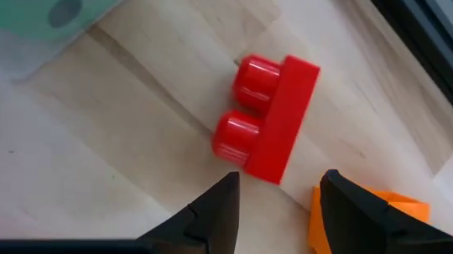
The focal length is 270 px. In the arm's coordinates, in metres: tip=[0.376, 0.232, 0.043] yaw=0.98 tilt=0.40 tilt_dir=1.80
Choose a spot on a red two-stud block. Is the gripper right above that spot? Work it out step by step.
Red two-stud block: at (273, 85)
Where the gripper would land: (261, 169)
Error right in the picture ≈ 0.007 m
Error up in the picture ≈ 0.041 m
Picture right, in the arm's axes = (cos(yaw), sin(yaw)) = (cos(0.98), sin(0.98)) = (0.557, 0.830)
Picture up, in the arm's axes = (-sin(yaw), cos(yaw)) = (-0.830, 0.557)
Move = error right × picture right + error up × picture up = 0.007 × (0.557, 0.830) + 0.041 × (-0.830, 0.557) = (-0.030, 0.029) m
Target = tip + move = (0.376, 0.232) + (-0.030, 0.029) = (0.346, 0.261) m
Length of the move = √((-0.030)² + 0.029²) = 0.042 m
Lined up (within 0.02 m)? 0.042 ≥ 0.02, so no
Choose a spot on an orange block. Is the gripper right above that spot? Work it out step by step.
Orange block: at (316, 237)
Where the gripper would land: (261, 169)
Error right in the picture ≈ 0.040 m
Error up in the picture ≈ -0.048 m
Picture right, in the arm's axes = (cos(yaw), sin(yaw)) = (cos(0.98), sin(0.98)) = (0.557, 0.830)
Picture up, in the arm's axes = (-sin(yaw), cos(yaw)) = (-0.830, 0.557)
Move = error right × picture right + error up × picture up = 0.040 × (0.557, 0.830) + (-0.048) × (-0.830, 0.557) = (0.062, 0.006) m
Target = tip + move = (0.376, 0.232) + (0.062, 0.006) = (0.438, 0.238) m
Length of the move = √(0.062² + 0.006²) = 0.062 m
Lined up (within 0.02 m)? 0.062 ≥ 0.02, so no
